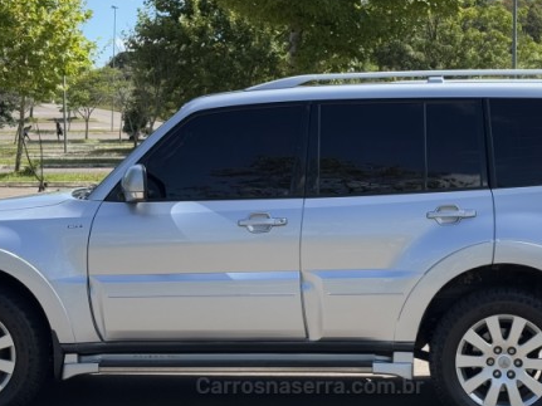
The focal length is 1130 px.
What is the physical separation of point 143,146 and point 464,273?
2005 mm

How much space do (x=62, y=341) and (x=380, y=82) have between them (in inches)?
96.9

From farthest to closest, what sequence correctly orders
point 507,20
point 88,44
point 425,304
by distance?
point 507,20 → point 88,44 → point 425,304

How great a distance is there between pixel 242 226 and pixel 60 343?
49.4 inches

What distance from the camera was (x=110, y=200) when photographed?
6.58 meters

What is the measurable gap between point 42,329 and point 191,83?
3561cm

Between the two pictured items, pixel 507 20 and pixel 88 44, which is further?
pixel 507 20

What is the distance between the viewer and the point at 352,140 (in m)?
6.49

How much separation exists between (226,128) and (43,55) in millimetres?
27874

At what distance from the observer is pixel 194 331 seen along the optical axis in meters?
6.41

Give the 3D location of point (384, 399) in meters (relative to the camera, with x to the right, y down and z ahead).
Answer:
(0.74, 1.28, 7.32)

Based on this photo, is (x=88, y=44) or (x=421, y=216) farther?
(x=88, y=44)

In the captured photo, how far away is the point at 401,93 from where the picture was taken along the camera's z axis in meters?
6.51

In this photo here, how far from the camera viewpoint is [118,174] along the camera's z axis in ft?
21.6

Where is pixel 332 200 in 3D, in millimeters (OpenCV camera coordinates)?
(349, -14, 6380)

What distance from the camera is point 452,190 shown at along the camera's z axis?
20.8 feet

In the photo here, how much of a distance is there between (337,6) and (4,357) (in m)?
8.87

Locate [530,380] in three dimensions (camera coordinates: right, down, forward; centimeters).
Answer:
(144, 99, 622)

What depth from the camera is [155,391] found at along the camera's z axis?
7.63 metres

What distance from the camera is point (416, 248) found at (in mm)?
6245

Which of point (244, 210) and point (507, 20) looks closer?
point (244, 210)

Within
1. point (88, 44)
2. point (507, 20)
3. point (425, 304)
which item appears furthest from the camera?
point (507, 20)

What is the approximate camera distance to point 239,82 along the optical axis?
40677 mm
